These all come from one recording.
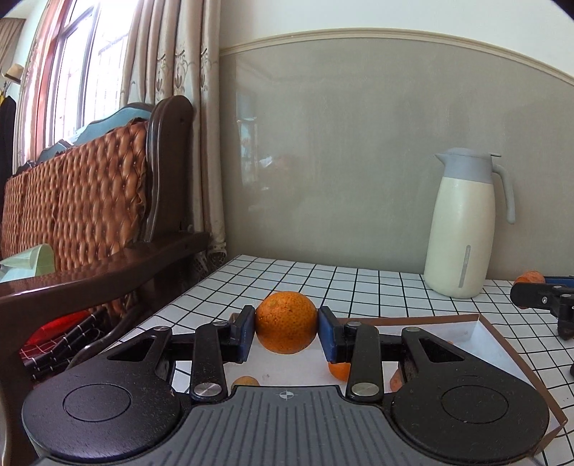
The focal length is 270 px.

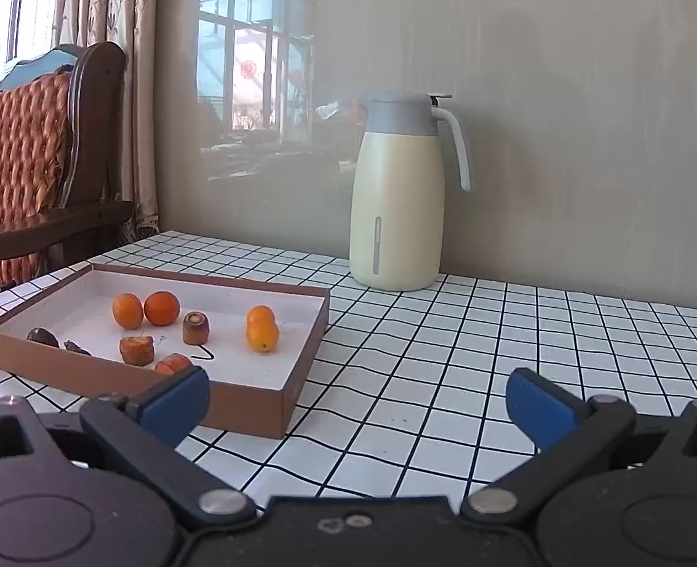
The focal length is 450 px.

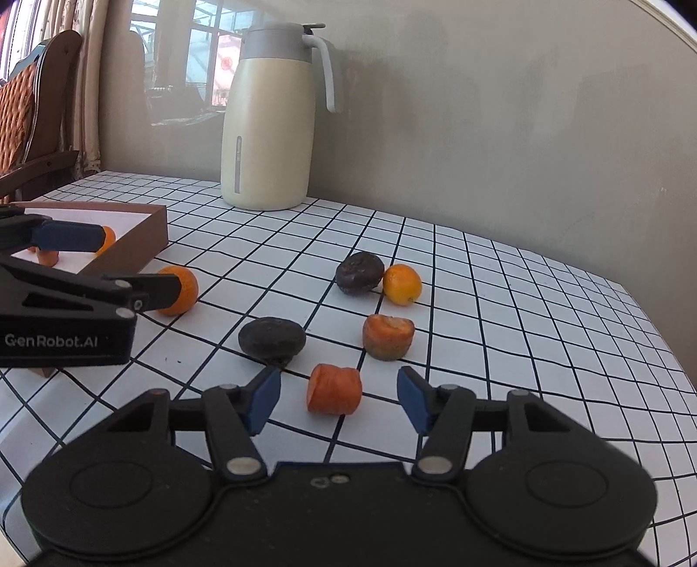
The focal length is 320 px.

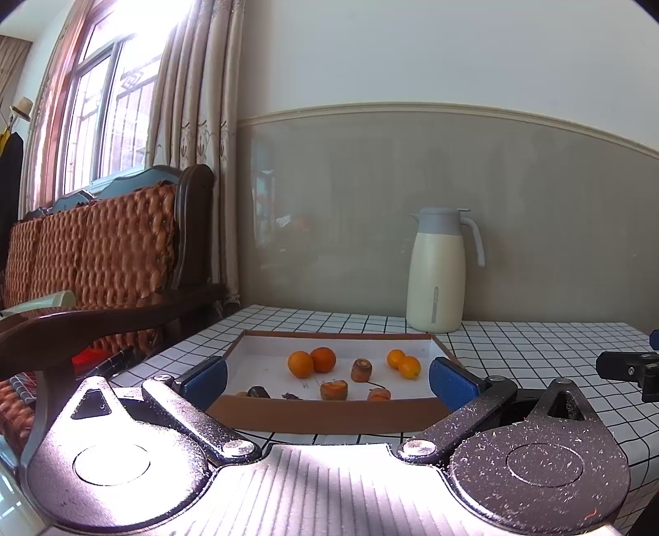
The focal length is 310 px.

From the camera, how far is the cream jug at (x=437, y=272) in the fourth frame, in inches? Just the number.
24.8
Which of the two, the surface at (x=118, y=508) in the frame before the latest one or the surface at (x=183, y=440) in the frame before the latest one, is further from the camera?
surface at (x=183, y=440) in the frame before the latest one
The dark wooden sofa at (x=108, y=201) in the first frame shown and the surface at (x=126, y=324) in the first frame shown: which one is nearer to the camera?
surface at (x=126, y=324) in the first frame shown
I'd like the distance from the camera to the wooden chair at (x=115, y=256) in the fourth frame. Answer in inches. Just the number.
30.0
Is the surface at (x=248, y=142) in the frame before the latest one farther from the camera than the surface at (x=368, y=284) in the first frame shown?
no
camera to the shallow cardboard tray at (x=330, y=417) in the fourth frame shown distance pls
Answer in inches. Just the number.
12.4
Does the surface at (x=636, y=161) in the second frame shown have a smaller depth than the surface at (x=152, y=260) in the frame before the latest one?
no
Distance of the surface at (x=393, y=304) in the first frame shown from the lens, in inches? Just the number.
16.8
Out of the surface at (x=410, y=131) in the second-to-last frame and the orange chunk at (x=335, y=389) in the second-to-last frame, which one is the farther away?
surface at (x=410, y=131) in the second-to-last frame
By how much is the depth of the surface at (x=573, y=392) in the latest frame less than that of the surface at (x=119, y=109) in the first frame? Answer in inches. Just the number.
20.5
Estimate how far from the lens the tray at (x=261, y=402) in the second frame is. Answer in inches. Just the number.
12.8
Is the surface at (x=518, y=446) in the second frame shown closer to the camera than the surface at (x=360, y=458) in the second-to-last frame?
no
